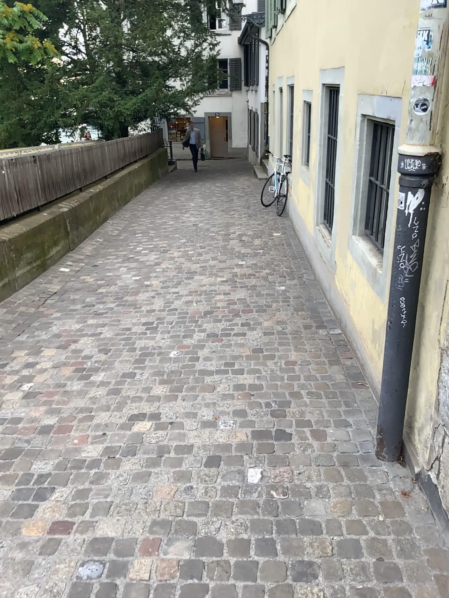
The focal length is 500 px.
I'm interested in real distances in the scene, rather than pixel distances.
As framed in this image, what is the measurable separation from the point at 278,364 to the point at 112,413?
1107mm

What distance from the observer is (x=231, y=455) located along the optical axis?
238 cm

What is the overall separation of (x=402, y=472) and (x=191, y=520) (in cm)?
94

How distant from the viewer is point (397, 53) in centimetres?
243

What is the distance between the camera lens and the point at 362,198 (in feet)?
11.0

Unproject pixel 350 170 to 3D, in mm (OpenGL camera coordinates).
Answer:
(903, 866, -3539)

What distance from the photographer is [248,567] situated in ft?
5.78

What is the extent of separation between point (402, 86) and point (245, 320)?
2200 millimetres

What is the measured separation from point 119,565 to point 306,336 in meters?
2.19

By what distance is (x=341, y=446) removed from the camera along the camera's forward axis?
2.39 metres

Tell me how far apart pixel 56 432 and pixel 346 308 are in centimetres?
207

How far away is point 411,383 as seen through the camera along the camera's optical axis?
218cm

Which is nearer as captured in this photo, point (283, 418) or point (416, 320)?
point (416, 320)

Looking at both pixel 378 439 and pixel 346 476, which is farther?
pixel 378 439

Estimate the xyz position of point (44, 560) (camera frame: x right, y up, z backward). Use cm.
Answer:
(-66, -100, -185)

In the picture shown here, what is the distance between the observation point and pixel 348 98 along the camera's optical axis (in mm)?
3447

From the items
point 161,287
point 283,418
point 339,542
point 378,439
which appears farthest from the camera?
point 161,287

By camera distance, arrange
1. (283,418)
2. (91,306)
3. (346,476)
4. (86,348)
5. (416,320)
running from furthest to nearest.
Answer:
(91,306)
(86,348)
(283,418)
(346,476)
(416,320)

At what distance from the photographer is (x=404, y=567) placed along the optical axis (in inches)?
68.5

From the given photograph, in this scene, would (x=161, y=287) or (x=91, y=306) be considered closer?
(x=91, y=306)

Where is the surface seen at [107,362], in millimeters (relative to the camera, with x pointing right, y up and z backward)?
(-798, -480, -3434)

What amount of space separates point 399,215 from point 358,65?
1612mm

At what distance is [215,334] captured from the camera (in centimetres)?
381
